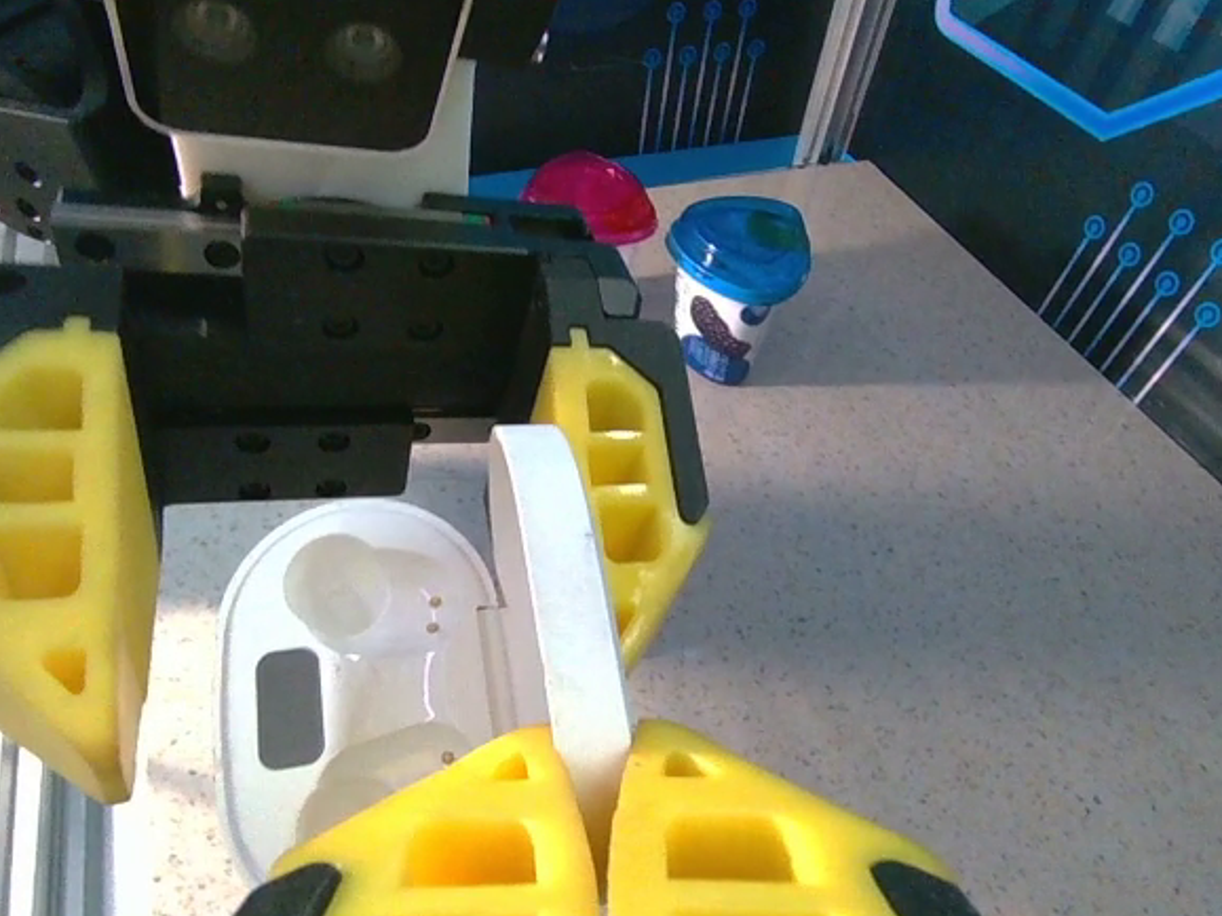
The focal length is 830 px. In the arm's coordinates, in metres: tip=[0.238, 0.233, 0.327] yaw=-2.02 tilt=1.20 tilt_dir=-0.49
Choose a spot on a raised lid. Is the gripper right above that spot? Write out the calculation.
Raised lid: at (562, 575)
Spot straight below the gripper: (602, 773)
Error right in the image: about -0.006 m
Error up in the image: about 0.015 m
Image right, in the arm's axes = (cos(yaw), sin(yaw)) = (cos(-2.02), sin(-2.02)) = (-0.434, -0.901)
Image up, in the arm's axes = (-sin(yaw), cos(yaw)) = (0.901, -0.434)
Move = error right * image right + error up * image up = -0.006 * (-0.434, -0.901) + 0.015 * (0.901, -0.434) = (0.016, -0.001) m
Target = tip + move = (0.238, 0.233) + (0.016, -0.001) = (0.254, 0.232) m
Distance to move = sqrt(0.016^2 + (-0.001)^2) = 0.016 m
Lined up (within 0.02 m)? 0.016 < 0.02, so yes
